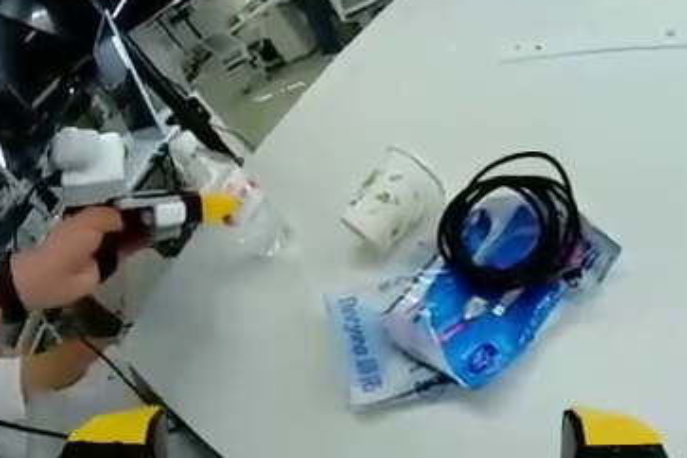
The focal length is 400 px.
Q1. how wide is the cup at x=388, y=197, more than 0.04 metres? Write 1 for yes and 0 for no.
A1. 1

